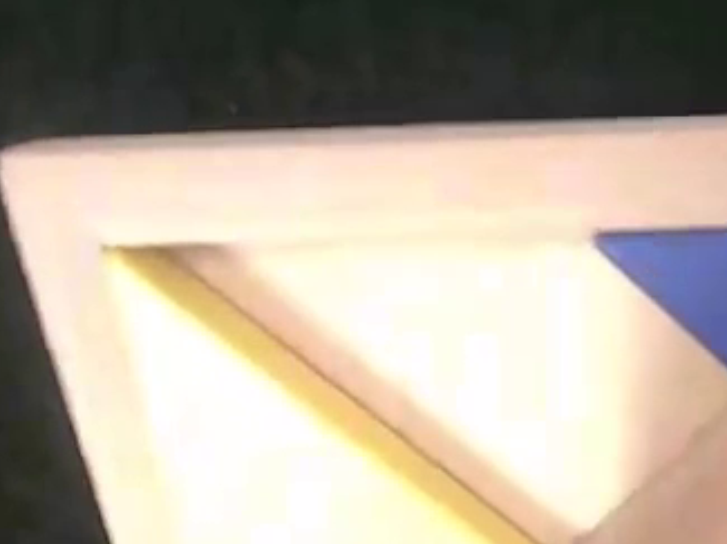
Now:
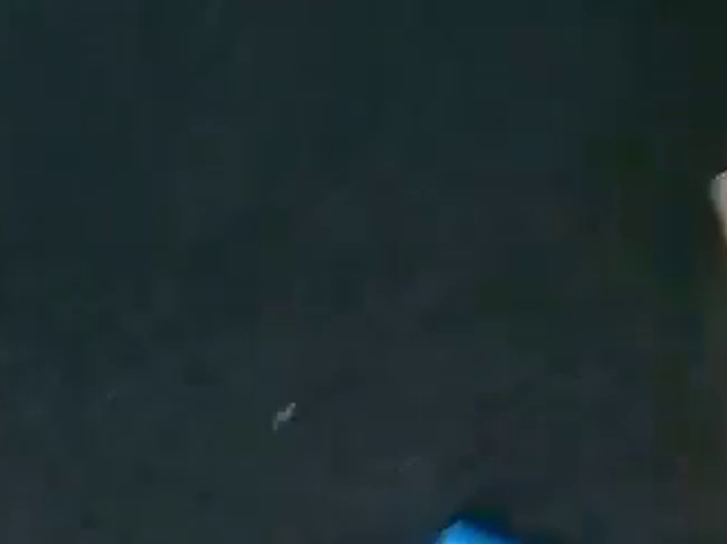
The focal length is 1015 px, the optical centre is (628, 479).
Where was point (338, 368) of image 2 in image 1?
out of view
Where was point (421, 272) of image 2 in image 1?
out of view
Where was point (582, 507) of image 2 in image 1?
out of view
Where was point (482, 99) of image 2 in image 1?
out of view
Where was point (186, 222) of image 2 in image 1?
out of view
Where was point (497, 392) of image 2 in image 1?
out of view
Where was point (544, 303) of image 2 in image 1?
out of view
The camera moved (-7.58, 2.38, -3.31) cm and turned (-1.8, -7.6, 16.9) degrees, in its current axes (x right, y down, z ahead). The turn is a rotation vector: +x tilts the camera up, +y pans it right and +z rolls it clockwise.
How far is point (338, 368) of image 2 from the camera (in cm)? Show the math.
Match in image 1: out of view, so can't triangulate
Depth ≈ 17.0 cm
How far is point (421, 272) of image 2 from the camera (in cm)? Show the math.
Match in image 1: out of view, so can't triangulate
Depth ≈ 16.3 cm
